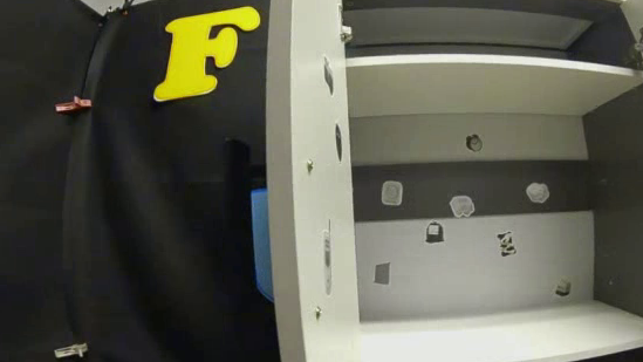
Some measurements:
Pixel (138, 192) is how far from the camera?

I'd say 33.8 inches.

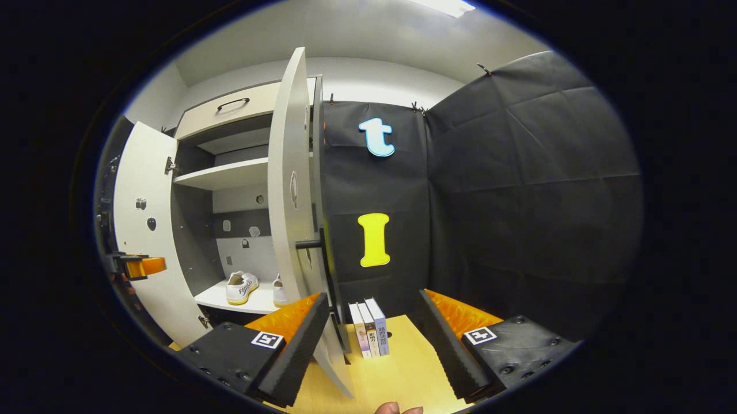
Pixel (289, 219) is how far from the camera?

I'd say 7.0 inches.

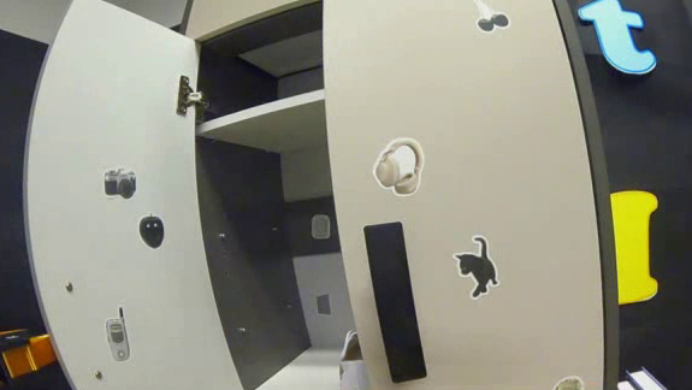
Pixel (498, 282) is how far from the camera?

I'd say 13.4 inches.

